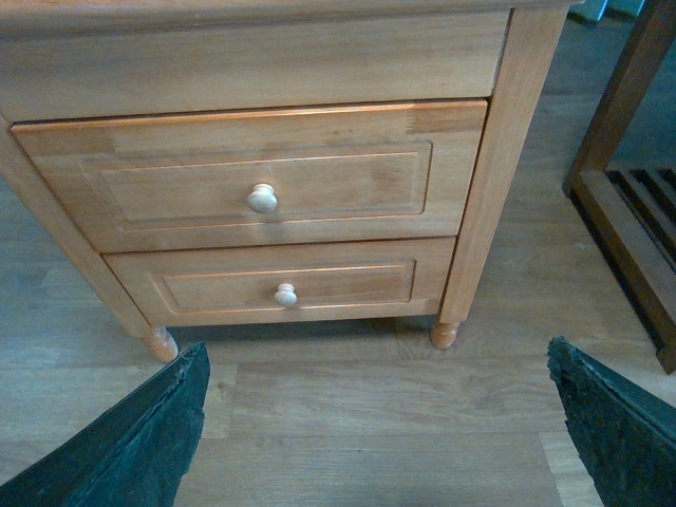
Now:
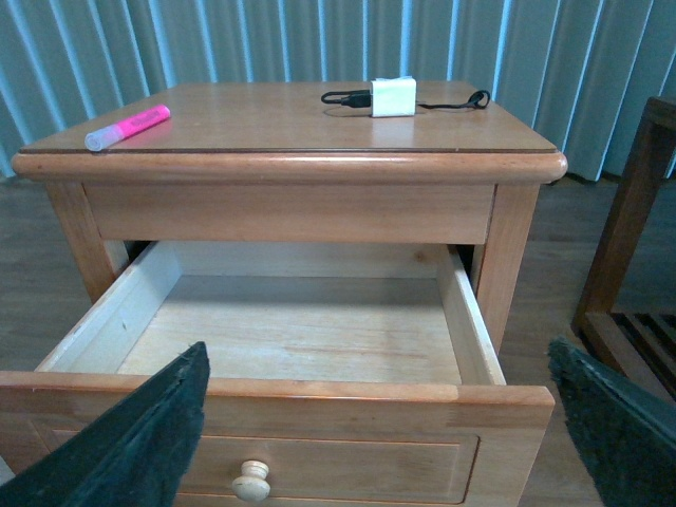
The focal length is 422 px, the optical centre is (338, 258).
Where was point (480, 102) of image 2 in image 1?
out of view
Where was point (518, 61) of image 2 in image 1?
out of view
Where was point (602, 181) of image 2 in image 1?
[605, 20]
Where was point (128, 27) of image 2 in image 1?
out of view
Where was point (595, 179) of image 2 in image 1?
[597, 18]
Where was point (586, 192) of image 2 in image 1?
[586, 35]
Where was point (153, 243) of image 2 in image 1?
hidden
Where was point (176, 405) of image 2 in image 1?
on the gripper
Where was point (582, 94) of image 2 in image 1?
out of view
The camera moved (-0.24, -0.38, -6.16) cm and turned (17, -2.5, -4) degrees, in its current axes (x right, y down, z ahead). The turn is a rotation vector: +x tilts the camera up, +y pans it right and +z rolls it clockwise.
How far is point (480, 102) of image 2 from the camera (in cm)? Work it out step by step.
Match in image 1: out of view, so can't triangulate
Estimated depth ~ 49.6 cm
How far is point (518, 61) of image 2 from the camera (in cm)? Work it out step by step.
Match in image 1: out of view, so can't triangulate
Estimated depth ~ 144.2 cm
